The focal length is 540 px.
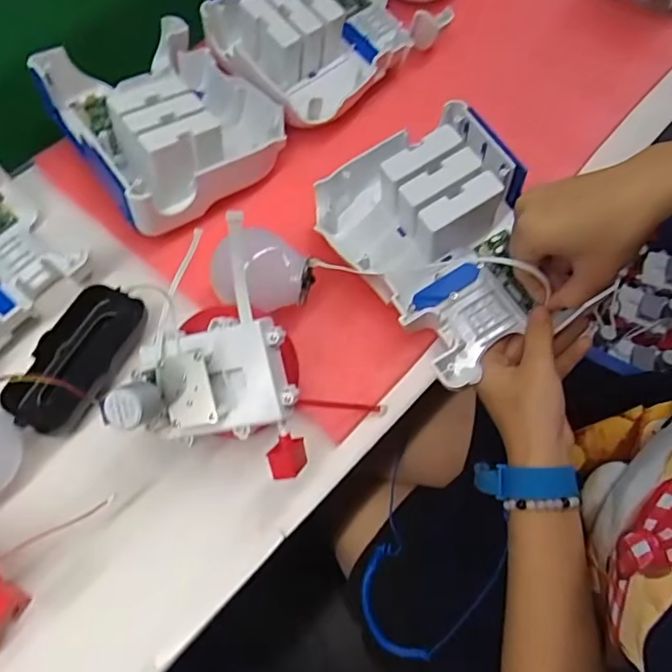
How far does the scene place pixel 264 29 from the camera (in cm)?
44.2

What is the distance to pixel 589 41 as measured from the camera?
0.516 meters

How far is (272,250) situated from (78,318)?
6.03 inches

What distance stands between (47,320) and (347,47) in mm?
352

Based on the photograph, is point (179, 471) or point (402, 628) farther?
point (402, 628)

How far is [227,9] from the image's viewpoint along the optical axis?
45.8cm

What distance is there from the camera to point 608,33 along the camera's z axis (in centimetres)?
52.0

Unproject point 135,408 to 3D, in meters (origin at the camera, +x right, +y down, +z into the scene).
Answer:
(-0.108, 0.039, 0.292)

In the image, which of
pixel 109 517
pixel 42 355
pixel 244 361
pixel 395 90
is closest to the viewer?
pixel 244 361

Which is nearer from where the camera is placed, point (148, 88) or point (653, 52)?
point (148, 88)

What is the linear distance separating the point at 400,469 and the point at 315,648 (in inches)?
20.81

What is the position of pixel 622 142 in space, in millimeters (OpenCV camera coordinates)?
(256, -173, 488)

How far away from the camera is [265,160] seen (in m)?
0.448

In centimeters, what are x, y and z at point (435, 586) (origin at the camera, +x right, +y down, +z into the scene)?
(9.6, 24.2, 52.7)

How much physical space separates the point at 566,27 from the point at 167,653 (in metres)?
0.607

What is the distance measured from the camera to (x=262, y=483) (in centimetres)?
36.4

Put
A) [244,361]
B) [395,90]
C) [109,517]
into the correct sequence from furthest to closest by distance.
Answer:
[395,90] > [109,517] > [244,361]

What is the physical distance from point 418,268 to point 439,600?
32.8 centimetres

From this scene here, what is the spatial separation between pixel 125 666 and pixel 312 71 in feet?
1.550

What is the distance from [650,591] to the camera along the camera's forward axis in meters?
0.253

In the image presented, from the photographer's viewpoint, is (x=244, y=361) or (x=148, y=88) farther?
(x=148, y=88)

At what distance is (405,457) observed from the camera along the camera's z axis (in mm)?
524

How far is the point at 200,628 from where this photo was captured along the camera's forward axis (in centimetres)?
33.1
